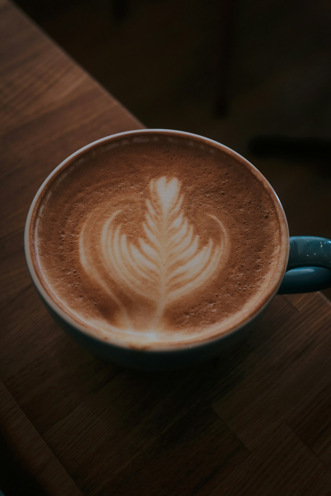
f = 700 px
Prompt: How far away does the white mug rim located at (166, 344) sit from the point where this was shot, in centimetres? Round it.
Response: 26 centimetres.

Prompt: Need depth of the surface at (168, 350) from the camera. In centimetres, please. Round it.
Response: 26 centimetres from the camera.

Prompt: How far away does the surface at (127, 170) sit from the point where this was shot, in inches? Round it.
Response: The depth is 12 inches.

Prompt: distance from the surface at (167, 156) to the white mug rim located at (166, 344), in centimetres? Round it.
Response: Just about 9 centimetres.

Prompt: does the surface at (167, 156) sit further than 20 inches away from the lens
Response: no

